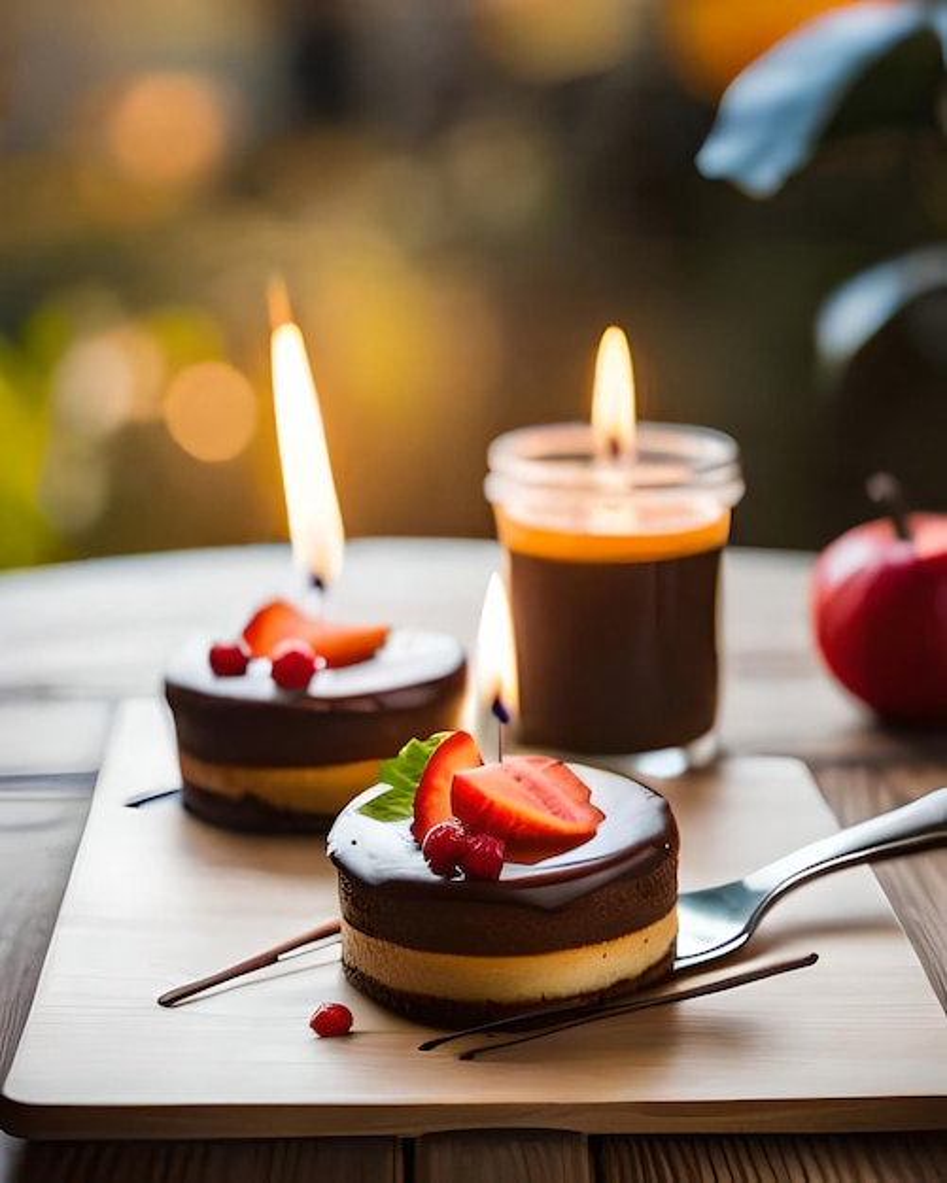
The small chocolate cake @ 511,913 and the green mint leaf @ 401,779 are fifty-four millimetres apart.
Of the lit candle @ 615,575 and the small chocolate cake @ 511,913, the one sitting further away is the lit candle.
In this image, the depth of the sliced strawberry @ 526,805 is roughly five hundred ninety millimetres.
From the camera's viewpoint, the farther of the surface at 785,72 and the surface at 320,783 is the surface at 785,72.
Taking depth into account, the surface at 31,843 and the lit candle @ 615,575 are one hundred sixty-nine millimetres apart.
